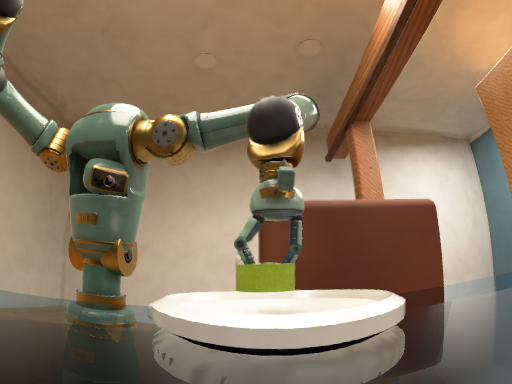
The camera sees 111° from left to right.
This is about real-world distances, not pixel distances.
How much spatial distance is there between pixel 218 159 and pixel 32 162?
117.81 inches

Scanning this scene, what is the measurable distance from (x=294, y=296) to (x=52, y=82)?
417.9 centimetres

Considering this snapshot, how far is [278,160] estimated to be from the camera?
10.79 inches

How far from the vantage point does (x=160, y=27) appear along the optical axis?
226.2 cm

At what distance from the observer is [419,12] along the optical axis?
51.35 inches

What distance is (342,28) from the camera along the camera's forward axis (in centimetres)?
229.7

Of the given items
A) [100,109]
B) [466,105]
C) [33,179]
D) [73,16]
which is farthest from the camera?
[466,105]

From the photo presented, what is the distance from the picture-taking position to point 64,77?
2709 millimetres

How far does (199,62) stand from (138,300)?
133.55 inches

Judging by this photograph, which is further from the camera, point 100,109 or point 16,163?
point 16,163

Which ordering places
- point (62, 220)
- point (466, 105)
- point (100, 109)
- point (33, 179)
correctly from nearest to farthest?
point (100, 109) → point (33, 179) → point (466, 105) → point (62, 220)

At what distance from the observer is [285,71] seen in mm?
3009

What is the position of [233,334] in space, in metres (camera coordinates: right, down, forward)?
(-0.013, 0.079, 0.131)

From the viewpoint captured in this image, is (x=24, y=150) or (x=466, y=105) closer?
(x=24, y=150)

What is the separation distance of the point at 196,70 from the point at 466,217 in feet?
16.64

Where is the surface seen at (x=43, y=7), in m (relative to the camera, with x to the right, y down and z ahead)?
(-2.222, -1.929, 1.613)

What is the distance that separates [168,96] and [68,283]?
347.8 centimetres

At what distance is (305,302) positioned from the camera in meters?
0.31

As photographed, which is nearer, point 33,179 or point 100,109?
point 100,109

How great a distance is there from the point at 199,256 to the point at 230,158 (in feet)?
5.18

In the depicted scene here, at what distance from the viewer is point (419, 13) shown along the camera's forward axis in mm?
1313

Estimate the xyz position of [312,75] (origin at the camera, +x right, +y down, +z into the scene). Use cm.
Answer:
(71.5, -147.5, 305.9)

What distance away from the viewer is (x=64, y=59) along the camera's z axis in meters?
2.41
